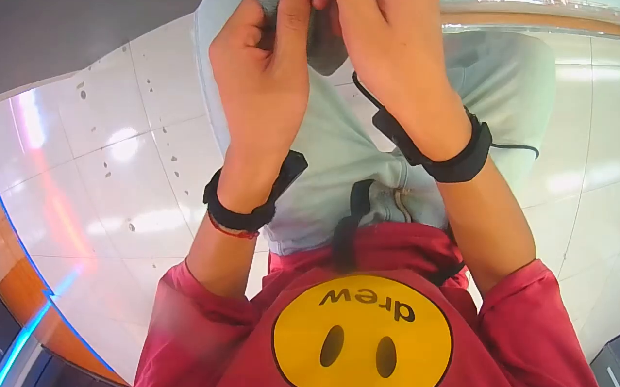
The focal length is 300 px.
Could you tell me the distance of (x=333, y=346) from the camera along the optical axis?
0.792ft

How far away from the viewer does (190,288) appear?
0.989 ft

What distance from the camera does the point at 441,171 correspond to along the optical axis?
0.709 ft

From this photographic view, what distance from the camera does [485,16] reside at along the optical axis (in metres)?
0.694

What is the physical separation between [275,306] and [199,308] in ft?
0.275

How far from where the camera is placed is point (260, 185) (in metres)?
0.235

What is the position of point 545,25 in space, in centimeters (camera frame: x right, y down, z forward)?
(77.5, -55.8, 64.4)

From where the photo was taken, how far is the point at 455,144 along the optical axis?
0.193 m

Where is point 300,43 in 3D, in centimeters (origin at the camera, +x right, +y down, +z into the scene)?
(-0.8, -9.7, 17.8)

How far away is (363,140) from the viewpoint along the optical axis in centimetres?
41.2

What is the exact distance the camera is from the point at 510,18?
670 millimetres

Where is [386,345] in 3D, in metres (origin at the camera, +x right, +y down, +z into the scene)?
(0.065, 0.140, 0.241)

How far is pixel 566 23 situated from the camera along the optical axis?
61.5cm
